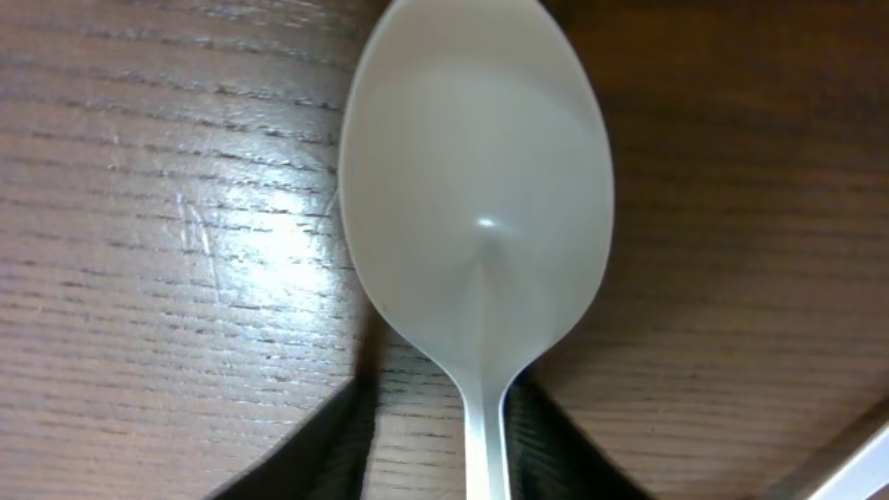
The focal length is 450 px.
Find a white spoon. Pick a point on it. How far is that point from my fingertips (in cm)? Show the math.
Where the fingertips would meet: pixel (439, 413), depth ≈ 9.5 cm
White spoon: pixel (477, 189), depth ≈ 6.9 cm
Forward = object depth − fingertip depth = 6.9 − 9.5 = -2.6 cm
Right of the fingertips ≈ 0.6 cm
Down from the fingertips ≈ -4.4 cm
Total distance = √(forward² + right² + down²) = √((-2.6)² + 0.6² + (-4.4)²) = 5.1 cm
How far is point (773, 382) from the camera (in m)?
0.093
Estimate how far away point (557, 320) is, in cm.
8.0
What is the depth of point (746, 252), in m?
0.078
